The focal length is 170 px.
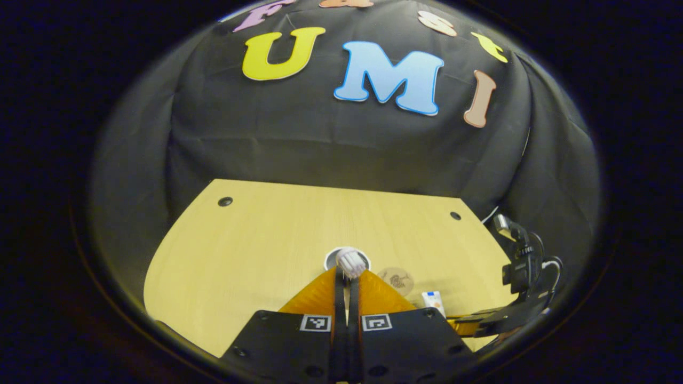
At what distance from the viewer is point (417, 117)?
0.540m

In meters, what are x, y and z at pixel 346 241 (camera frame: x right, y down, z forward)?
(0.010, 0.145, 0.467)

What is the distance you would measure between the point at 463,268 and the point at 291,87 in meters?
0.919

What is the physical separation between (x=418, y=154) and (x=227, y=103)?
0.859 meters

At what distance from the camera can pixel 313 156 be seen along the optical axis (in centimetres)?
65.6

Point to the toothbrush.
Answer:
[351, 263]

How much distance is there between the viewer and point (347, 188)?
2.408ft

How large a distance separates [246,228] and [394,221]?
48.2 centimetres

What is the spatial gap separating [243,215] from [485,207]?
1.249 meters

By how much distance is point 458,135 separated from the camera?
1.872ft

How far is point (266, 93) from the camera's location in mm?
498

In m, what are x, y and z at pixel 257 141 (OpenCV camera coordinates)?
(-0.352, -0.262, 0.616)

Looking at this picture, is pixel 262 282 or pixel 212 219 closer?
pixel 262 282

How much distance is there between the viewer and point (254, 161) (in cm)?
66.8

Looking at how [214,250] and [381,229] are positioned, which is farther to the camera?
[381,229]

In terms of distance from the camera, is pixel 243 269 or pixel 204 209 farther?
pixel 204 209

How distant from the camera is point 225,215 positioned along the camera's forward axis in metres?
0.470

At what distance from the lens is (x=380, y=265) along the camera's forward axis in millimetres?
397
